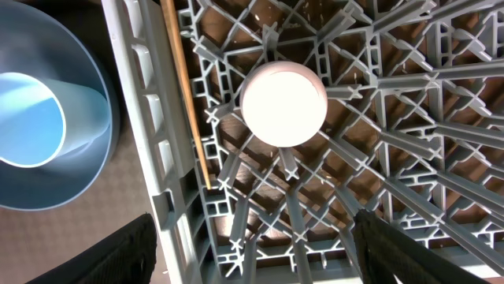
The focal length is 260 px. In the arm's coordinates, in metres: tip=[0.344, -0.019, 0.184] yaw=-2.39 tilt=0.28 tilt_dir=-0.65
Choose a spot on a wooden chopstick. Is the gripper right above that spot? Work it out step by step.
Wooden chopstick: pixel (190, 103)
Where the gripper would land: (258, 146)
Error right in the picture ≈ -0.067 m
Error up in the picture ≈ 0.047 m
Picture right, in the arm's axes = (cos(yaw), sin(yaw)) = (cos(-2.39), sin(-2.39)) = (-0.731, -0.683)
Picture up, in the arm's axes = (-sin(yaw), cos(yaw)) = (0.683, -0.731)
Move = error right × picture right + error up × picture up = -0.067 × (-0.731, -0.683) + 0.047 × (0.683, -0.731) = (0.081, 0.011) m
New position = tip + move = (0.344, -0.019) + (0.081, 0.011) = (0.425, -0.008) m
Distance to move = √(0.081² + 0.011²) = 0.082 m
Lined up (within 0.02 m)? 0.082 ≥ 0.02, so no
